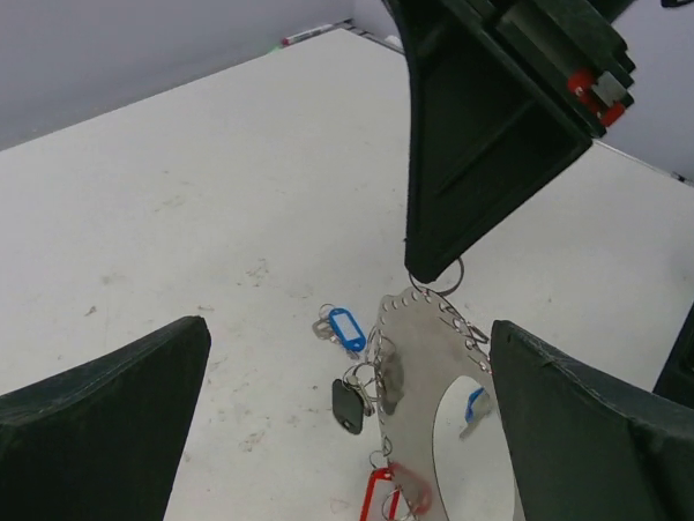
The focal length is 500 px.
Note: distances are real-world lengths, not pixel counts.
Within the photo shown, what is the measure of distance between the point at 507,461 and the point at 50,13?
69.2 centimetres

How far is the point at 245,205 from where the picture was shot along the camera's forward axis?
0.566 meters

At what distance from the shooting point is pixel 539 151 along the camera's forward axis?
0.556 feet

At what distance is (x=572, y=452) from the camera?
0.087m

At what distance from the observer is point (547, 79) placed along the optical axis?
0.156 m

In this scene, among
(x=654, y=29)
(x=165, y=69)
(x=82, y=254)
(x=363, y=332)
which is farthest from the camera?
(x=165, y=69)

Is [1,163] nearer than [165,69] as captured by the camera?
Yes

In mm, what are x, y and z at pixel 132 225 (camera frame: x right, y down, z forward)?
(-224, -36, 529)

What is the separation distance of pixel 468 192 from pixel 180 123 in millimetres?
577

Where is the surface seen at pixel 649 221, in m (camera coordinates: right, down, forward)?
(0.379, -0.049, 0.609)

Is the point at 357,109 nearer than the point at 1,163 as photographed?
No

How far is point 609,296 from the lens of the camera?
0.514 metres

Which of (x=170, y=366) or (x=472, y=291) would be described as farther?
(x=472, y=291)

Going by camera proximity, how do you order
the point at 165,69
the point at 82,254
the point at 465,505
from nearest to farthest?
the point at 465,505 < the point at 82,254 < the point at 165,69

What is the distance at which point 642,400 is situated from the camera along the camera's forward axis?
0.276 ft

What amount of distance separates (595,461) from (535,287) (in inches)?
18.24

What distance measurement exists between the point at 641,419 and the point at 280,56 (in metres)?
0.853

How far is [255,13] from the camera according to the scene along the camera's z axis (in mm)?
829

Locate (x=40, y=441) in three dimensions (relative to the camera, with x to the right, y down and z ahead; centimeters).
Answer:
(-4.6, 2.7, 7.5)

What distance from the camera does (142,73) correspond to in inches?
29.06

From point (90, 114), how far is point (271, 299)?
1.378 feet

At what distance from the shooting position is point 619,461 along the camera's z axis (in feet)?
0.231

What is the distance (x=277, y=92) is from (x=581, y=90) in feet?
2.120
